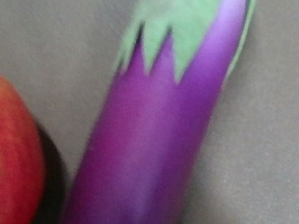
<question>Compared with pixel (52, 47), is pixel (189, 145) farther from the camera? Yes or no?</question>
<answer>No.</answer>
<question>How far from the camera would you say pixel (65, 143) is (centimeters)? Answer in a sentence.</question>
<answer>The photo places pixel (65, 143) at a depth of 16.8 centimetres.</answer>
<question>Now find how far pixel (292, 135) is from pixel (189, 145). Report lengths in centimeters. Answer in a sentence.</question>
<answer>From pixel (189, 145) to pixel (292, 135) it is 4.8 centimetres.</answer>
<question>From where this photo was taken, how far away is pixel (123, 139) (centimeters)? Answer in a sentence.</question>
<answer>The estimated depth of pixel (123, 139) from the camera is 13.1 centimetres.</answer>
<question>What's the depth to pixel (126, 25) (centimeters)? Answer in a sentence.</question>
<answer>The photo places pixel (126, 25) at a depth of 16.9 centimetres.</answer>
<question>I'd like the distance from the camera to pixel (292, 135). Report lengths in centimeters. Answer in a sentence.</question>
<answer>The photo places pixel (292, 135) at a depth of 16.3 centimetres.</answer>
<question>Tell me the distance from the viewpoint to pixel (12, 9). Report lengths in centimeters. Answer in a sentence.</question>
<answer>The camera is separated from pixel (12, 9) by 17.1 centimetres.</answer>
